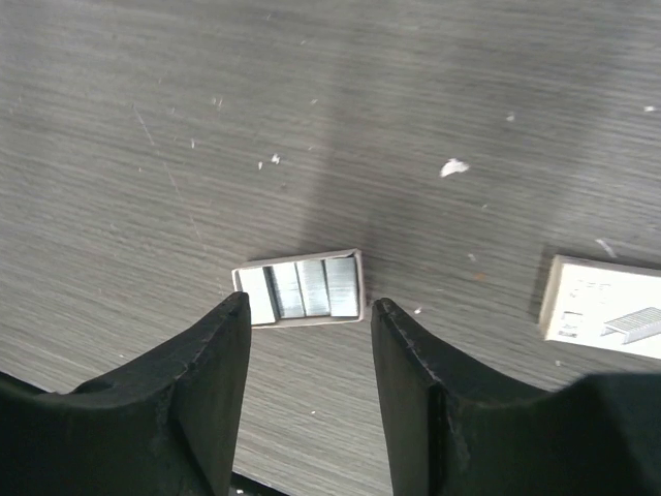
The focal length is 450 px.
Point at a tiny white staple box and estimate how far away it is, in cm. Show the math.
Location: (648, 312)
Edge pixels: (629, 353), (644, 268)
Size in pixels = sqrt((644 - 629)^2 + (353 - 268)^2) = 86 px
Real size ≈ 3.2 cm
Distance from the camera = focal length * real size / size in pixels = 450 * 3.2 / 86 = 16.7 cm
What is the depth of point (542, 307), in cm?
18.2
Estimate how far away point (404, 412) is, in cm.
9.5
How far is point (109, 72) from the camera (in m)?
0.21
